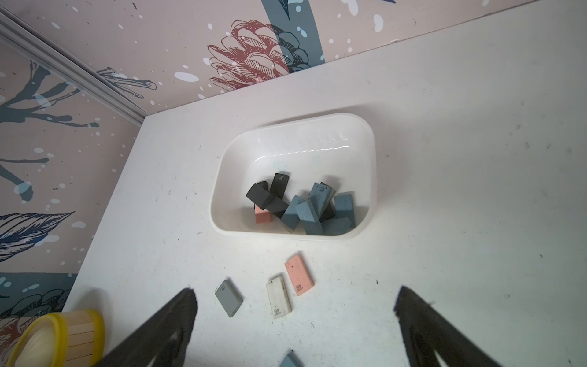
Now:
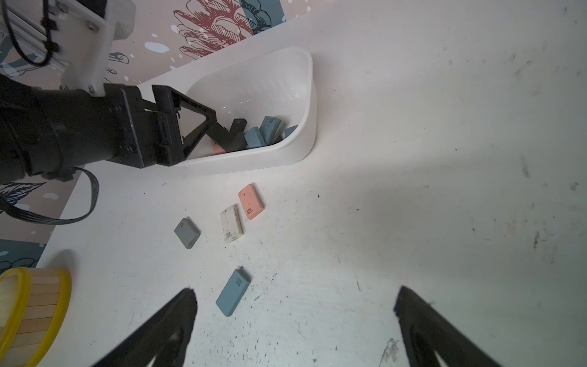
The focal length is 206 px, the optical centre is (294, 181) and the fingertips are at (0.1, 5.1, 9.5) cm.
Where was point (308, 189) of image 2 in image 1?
[365, 271]
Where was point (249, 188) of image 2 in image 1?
[297, 259]
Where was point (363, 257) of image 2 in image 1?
out of view
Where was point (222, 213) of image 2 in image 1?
[268, 284]
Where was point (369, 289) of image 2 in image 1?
out of view
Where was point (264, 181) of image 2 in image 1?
[312, 252]
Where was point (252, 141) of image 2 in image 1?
[304, 214]
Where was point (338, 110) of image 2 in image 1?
[393, 180]
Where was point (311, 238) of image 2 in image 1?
[371, 332]
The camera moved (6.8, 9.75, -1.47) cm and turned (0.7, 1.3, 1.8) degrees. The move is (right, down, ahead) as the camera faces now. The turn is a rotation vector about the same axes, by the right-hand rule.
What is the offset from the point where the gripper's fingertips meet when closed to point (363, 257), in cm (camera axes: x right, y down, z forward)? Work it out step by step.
Match in image 1: out of view, so can't triangulate
Depth by eye: about 22.3 cm
Right of the camera: about 7.4 cm
Down from the camera: about 7.7 cm
Offset = (right, down, depth) - fingertips = (7.4, 7.7, 22.3) - (0.1, 5.1, 9.5) = (7.3, 2.6, 12.8) cm
Would the fingertips close on that exact spot? no
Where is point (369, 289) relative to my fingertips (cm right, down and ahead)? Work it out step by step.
Match in image 1: out of view, so can't triangulate
Depth by eye: about 21.0 cm
Right of the camera: about 7.6 cm
Down from the camera: about 10.2 cm
Offset = (right, down, depth) - fingertips = (7.6, 10.2, 21.0) - (0.1, 5.1, 9.5) = (7.5, 5.1, 11.5) cm
Would the fingertips close on that exact spot? no
